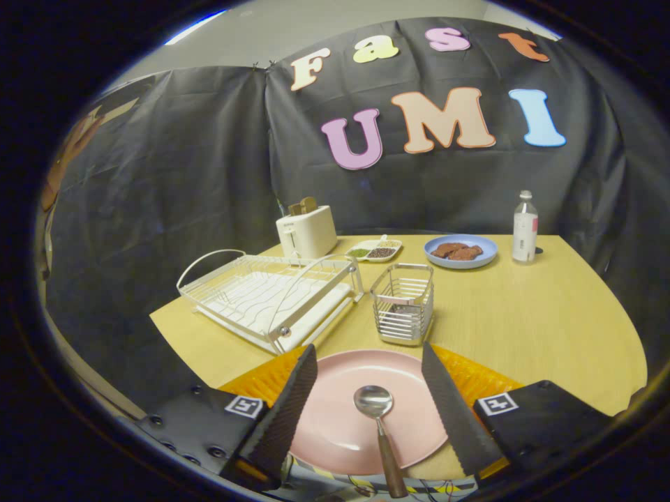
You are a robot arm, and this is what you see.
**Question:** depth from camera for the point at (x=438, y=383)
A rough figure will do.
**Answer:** About 0.09 m.

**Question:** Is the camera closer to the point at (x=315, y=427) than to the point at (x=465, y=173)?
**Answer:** Yes.

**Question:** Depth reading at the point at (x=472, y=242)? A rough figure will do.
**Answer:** About 0.58 m.

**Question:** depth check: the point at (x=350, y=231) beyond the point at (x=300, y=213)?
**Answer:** Yes.

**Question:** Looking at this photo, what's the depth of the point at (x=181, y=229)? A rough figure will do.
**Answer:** About 0.86 m.

